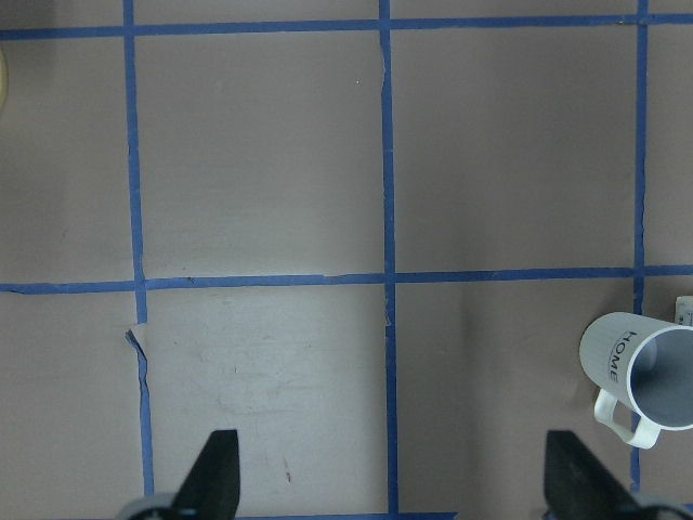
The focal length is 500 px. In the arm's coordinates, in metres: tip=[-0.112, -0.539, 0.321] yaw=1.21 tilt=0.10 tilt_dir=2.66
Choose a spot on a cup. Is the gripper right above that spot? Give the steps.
Cup: pixel (648, 379)
Spot straight below the gripper: (361, 318)
Error right in the image ≈ 0.269 m
Error up in the image ≈ -0.062 m
Image right, in the arm's axes = (cos(yaw), sin(yaw)) = (cos(1.21), sin(1.21)) = (0.353, 0.936)
Image up, in the arm's axes = (-sin(yaw), cos(yaw)) = (-0.936, 0.353)
Move = error right * image right + error up * image up = 0.269 * (0.353, 0.936) + (-0.062) * (-0.936, 0.353) = (0.153, 0.230) m
Target = tip + move = (-0.112, -0.539) + (0.153, 0.230) = (0.041, -0.309) m
Distance to move = sqrt(0.153^2 + 0.230^2) = 0.276 m
Lined up (within 0.02 m)? 0.276 >= 0.02, so no
